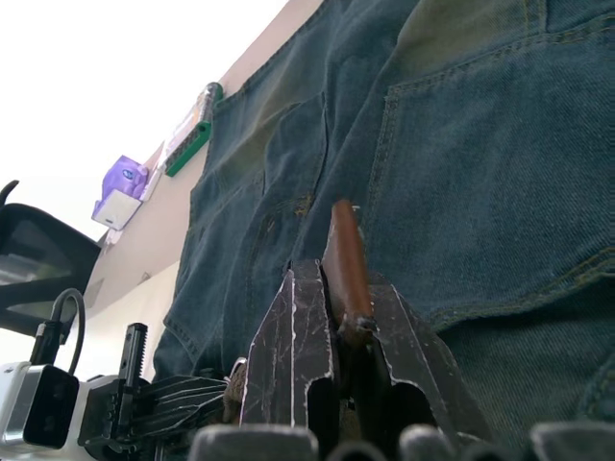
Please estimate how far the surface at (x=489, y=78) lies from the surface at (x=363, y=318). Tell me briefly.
~7.5 inches

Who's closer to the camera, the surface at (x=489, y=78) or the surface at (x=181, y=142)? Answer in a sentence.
The closer one is the surface at (x=489, y=78).

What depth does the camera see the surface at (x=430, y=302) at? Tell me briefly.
Roughly 6.7 inches.

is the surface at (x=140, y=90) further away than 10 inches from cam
yes

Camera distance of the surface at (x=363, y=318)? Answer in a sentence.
It's about 2.5 inches away.

